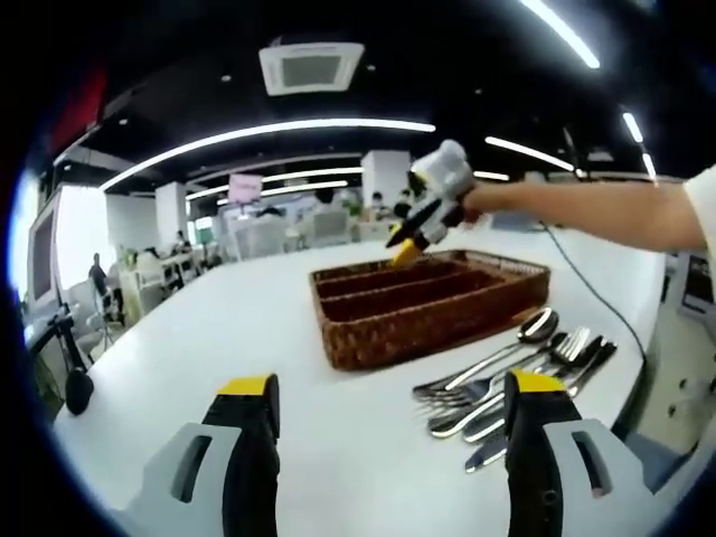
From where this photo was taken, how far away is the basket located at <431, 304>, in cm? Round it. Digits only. 23
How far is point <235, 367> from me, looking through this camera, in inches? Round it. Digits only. 9
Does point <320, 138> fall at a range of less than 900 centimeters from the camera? Yes
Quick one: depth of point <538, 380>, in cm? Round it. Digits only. 8
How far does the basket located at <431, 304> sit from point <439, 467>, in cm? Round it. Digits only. 15
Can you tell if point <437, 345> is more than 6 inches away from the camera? Yes
